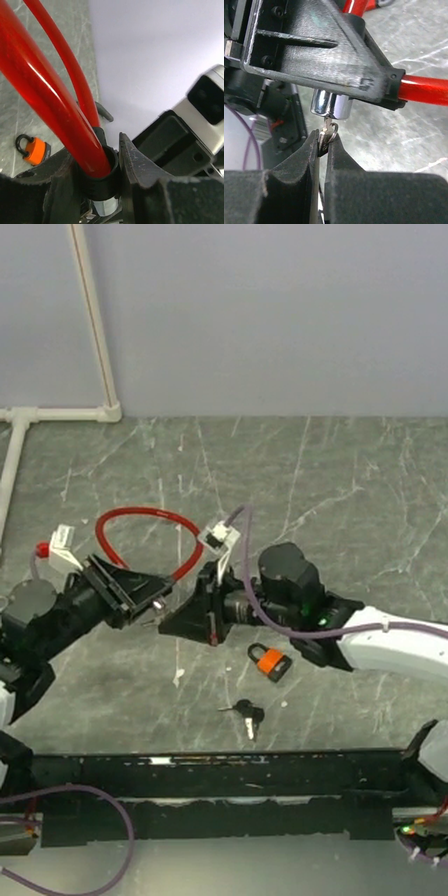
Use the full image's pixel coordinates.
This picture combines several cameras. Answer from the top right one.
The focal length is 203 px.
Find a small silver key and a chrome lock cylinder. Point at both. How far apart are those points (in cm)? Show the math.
Small silver key: pixel (328, 132), depth ≈ 12.5 cm
Chrome lock cylinder: pixel (332, 103), depth ≈ 11.5 cm
Difference in the image plane ≈ 1.8 cm
Depth difference = 12.5 − 11.5 = 1.0 cm
Total distance = √(difference in the image plane² + depth difference²) = √(1.8² + 1.0²) = 2.1 cm
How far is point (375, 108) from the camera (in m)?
0.325
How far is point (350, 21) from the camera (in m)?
0.113
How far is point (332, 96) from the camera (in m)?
0.114
